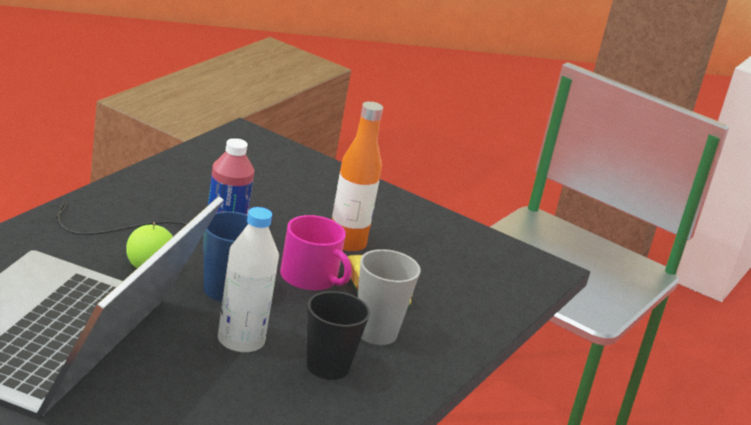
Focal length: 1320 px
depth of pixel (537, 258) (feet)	6.9
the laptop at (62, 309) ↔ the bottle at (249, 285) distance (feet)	0.8
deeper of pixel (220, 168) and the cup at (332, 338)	pixel (220, 168)
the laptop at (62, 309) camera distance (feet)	5.6
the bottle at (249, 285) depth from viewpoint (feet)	5.5
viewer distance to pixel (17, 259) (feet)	6.0
